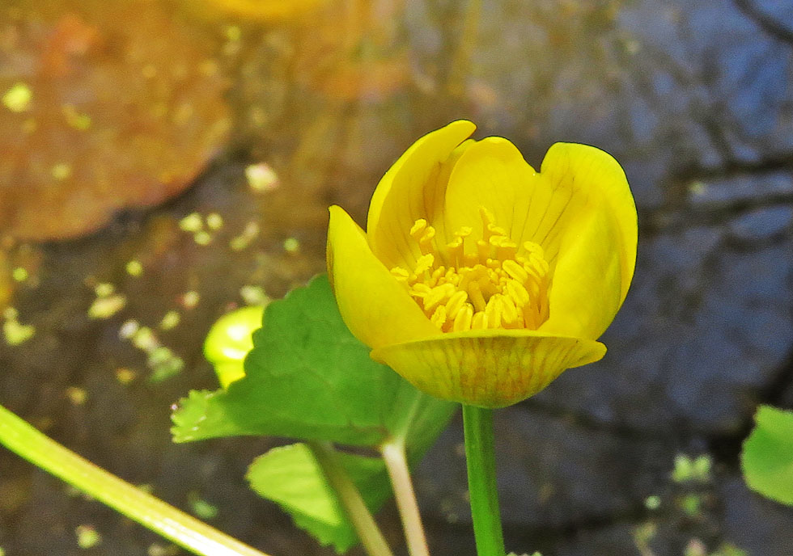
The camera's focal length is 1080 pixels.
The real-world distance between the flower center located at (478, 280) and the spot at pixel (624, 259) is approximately 18 millimeters.
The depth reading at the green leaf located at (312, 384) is 129 millimeters.
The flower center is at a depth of 119 millimeters.
